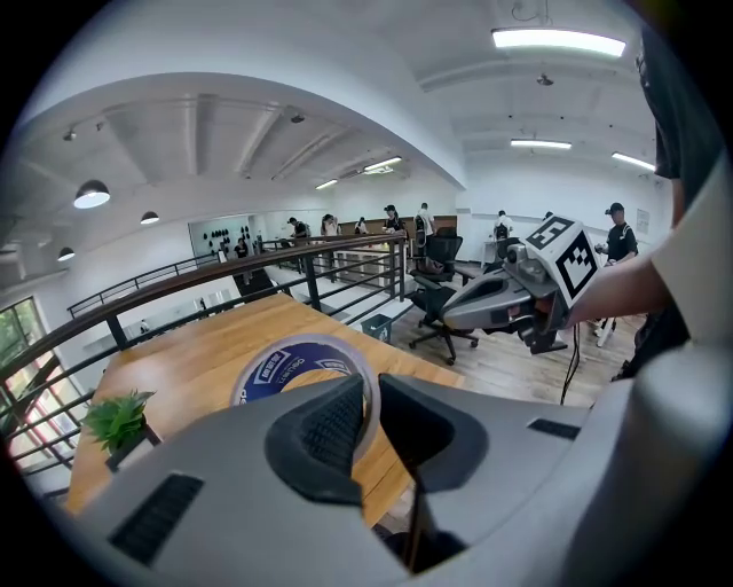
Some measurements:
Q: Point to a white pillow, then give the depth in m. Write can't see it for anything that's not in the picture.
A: can't see it
